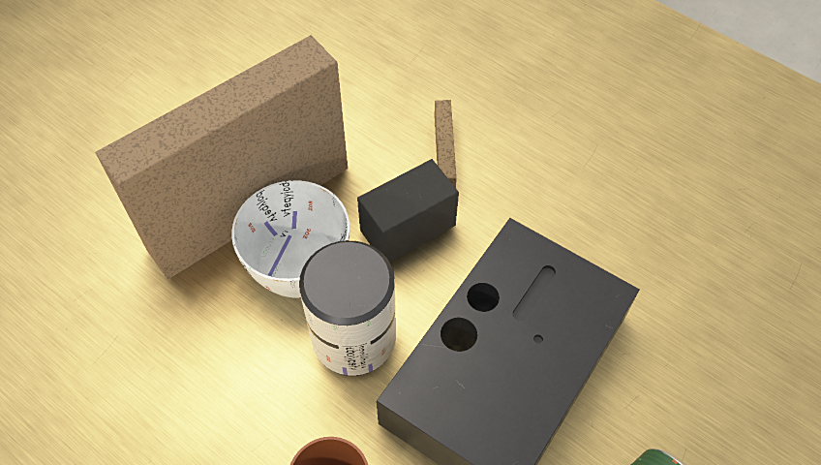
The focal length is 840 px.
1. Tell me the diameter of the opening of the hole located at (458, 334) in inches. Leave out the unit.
1.2
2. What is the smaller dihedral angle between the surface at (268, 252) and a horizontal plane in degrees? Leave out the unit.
1
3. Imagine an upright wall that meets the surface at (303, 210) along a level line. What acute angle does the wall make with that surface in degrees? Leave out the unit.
16
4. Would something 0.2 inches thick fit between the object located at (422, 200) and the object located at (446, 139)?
yes
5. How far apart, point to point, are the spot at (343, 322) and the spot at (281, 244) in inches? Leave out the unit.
7.1
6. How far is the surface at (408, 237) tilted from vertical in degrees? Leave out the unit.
0
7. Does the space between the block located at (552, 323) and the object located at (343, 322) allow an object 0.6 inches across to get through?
yes
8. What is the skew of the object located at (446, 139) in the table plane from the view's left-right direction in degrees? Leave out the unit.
88
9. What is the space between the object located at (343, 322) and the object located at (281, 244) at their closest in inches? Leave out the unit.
0.2
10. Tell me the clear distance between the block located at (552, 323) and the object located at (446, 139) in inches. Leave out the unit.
3.0
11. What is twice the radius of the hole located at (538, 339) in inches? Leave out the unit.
0.3
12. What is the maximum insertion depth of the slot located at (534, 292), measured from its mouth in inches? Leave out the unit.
0.2
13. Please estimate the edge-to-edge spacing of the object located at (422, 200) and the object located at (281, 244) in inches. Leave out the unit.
0.6
